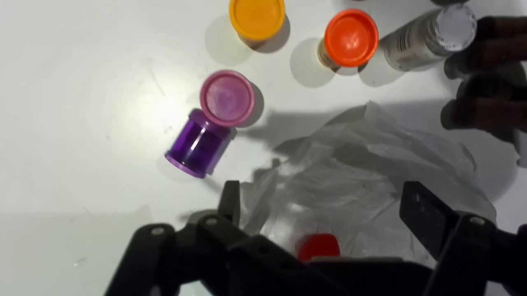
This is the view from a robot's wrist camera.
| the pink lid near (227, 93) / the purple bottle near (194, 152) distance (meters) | 0.067 |
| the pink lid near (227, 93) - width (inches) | 1.9 |
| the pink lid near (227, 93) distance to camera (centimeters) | 27.7 |
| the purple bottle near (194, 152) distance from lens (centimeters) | 29.4 |
